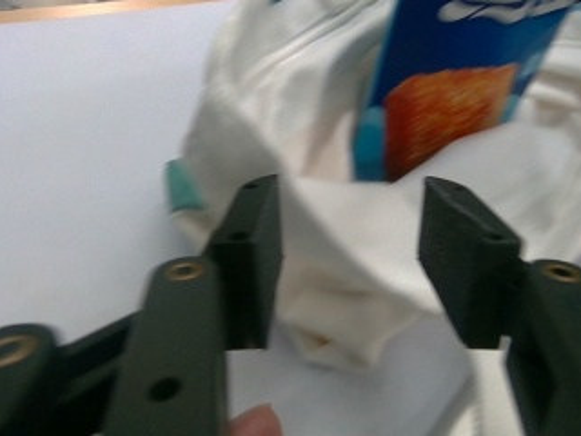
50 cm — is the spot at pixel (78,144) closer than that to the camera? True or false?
true
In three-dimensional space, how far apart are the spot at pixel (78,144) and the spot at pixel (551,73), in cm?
33.8
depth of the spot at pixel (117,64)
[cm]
31.8
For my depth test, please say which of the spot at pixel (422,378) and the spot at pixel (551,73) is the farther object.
spot at pixel (551,73)
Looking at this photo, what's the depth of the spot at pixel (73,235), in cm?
21.8
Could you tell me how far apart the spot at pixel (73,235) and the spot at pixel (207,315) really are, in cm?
18.3
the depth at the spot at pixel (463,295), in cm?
8.1
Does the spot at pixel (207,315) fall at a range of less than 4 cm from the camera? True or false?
false
